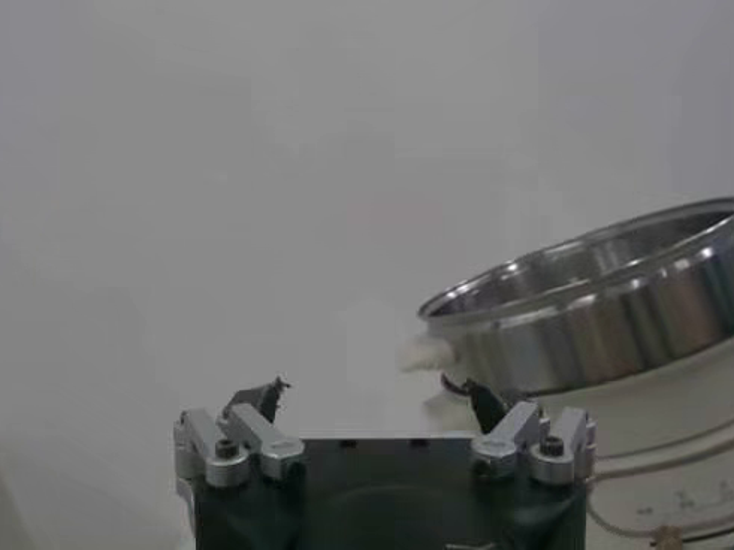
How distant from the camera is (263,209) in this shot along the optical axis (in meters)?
0.721

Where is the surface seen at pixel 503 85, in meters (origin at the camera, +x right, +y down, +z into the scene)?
(0.211, -0.294, 0.772)

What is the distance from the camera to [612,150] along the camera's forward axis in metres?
0.799

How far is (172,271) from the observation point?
27.60 inches

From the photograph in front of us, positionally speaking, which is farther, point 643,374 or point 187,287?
point 187,287

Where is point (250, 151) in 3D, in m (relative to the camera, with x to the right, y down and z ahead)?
(-0.172, -0.180, 0.715)

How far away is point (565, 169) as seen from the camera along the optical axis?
2.587 feet

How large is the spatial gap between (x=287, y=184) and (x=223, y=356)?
0.271 m

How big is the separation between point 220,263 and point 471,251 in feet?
1.249

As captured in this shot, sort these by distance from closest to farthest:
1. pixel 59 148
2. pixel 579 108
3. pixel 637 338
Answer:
pixel 637 338
pixel 59 148
pixel 579 108

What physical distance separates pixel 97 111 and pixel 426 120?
476mm

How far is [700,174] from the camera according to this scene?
2.691 feet

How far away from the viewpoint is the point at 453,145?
2.502 ft

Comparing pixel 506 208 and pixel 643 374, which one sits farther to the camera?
pixel 506 208

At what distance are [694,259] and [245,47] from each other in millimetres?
634

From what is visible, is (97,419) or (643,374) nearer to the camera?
(643,374)

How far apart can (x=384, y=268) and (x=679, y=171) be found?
1.680ft

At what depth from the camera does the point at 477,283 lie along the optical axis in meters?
0.578

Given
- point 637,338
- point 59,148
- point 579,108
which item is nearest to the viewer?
point 637,338

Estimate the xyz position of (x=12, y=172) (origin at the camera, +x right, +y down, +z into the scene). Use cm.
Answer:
(-49.2, -14.2, 65.8)

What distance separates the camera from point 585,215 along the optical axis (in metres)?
0.794

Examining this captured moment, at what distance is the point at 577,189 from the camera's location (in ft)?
2.596

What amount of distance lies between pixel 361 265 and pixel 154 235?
303mm
